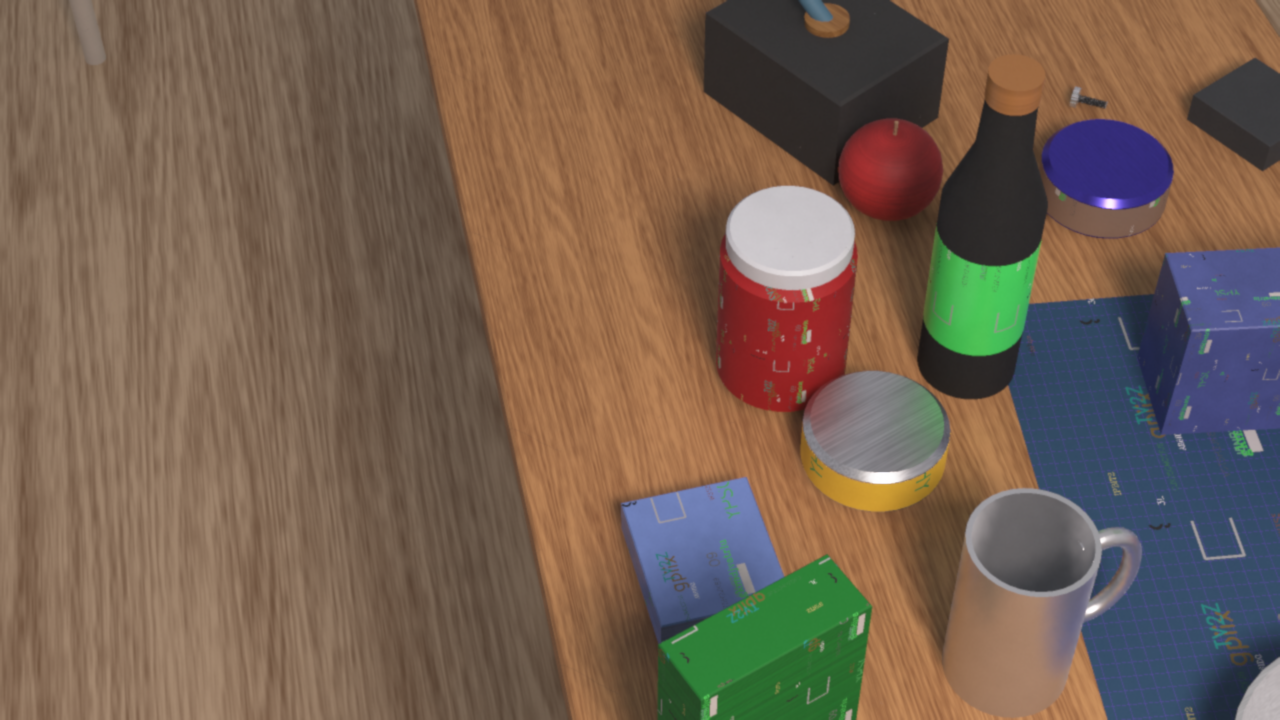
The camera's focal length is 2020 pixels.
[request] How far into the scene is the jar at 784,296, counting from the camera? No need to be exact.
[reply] Approximately 4ft.
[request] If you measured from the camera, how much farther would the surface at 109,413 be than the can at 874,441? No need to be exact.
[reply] Approximately 4ft.
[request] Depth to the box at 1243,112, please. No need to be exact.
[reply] Approximately 4ft.
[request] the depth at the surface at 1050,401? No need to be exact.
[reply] Approximately 4ft.
